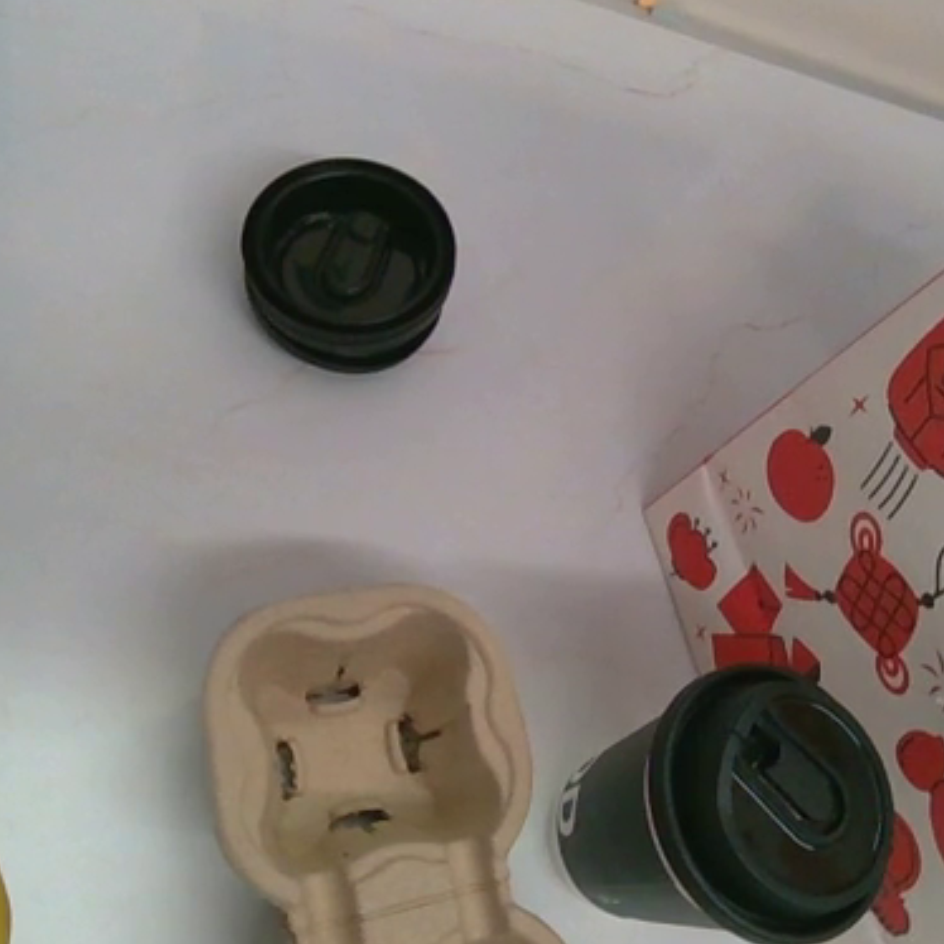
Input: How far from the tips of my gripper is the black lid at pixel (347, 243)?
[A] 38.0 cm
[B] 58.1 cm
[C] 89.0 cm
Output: A
